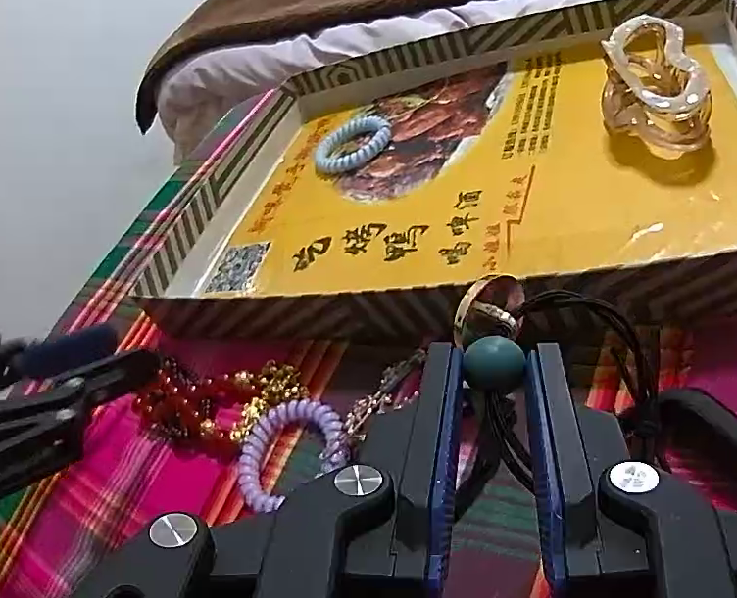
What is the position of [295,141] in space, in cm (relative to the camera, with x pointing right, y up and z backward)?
(-5.7, 11.6, -44.2)

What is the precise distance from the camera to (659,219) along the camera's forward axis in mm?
231

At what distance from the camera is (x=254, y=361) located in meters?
0.294

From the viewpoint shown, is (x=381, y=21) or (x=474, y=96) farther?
(x=381, y=21)

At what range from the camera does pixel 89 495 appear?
0.281 m

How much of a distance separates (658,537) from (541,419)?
0.107 ft

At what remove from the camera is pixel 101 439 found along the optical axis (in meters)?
0.306

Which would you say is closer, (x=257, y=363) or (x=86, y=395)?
(x=86, y=395)

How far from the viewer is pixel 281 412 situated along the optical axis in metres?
0.255

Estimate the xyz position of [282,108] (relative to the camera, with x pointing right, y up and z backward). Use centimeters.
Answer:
(-6.8, 14.2, -44.1)

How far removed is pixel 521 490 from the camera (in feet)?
0.616

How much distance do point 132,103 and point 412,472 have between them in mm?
1624

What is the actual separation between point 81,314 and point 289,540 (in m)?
0.398

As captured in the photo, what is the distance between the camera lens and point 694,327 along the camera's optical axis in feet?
0.636

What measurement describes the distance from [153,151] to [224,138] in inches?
45.76

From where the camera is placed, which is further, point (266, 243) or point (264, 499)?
point (266, 243)

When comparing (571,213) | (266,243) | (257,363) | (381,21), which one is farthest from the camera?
(381,21)

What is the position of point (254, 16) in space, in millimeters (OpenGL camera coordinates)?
(-180, 399, -798)

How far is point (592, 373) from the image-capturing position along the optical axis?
20.4cm

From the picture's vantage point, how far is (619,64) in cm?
25.3

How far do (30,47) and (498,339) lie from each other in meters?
1.508

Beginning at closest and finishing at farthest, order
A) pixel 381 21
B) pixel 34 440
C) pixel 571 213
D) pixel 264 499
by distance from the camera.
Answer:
pixel 34 440
pixel 264 499
pixel 571 213
pixel 381 21

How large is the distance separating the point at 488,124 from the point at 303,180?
0.414 feet
